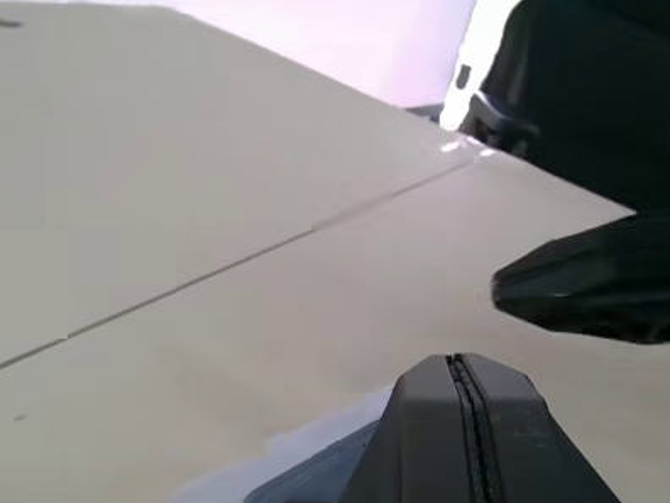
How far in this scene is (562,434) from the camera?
70 millimetres

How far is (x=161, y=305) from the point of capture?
0.925 feet

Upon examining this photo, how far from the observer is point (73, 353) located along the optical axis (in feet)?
0.80

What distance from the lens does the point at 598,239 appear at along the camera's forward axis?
16.6 cm

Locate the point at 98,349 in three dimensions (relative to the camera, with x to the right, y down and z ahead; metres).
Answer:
(-0.086, 0.036, 0.249)

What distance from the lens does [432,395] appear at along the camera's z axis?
7.7 centimetres

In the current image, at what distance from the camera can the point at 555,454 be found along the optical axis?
67 millimetres

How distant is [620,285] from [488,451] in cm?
10.7

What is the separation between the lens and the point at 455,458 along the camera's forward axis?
2.59 inches

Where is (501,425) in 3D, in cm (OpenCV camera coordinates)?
(1.8, 1.9, 7.1)

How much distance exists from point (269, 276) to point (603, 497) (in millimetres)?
267

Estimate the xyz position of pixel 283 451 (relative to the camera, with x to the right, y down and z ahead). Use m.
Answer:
(-0.013, 0.051, 0.166)

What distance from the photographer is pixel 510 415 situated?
7.2cm

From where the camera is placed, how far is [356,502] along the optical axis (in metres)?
0.07
